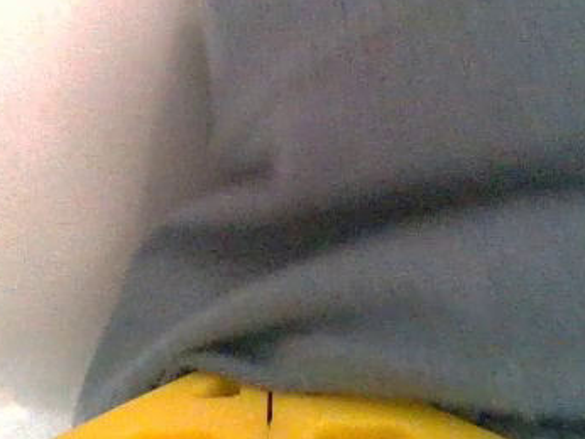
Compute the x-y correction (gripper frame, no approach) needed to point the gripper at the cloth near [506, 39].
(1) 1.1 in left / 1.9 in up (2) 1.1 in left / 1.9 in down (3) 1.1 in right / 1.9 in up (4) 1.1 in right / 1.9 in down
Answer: 3
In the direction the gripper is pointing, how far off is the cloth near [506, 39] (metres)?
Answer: 0.007 m
